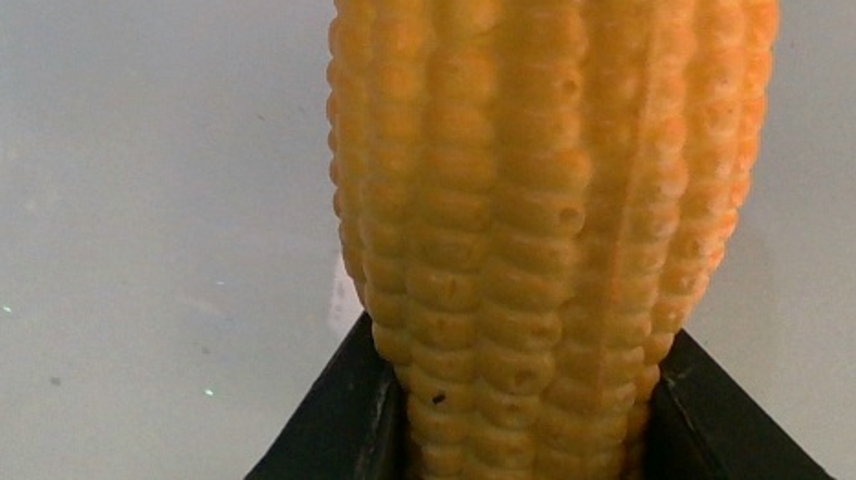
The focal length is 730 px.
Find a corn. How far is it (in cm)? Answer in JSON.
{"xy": [552, 149], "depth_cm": 6.5}
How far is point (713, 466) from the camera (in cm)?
6.5
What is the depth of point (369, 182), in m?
0.072
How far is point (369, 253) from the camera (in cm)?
7.4
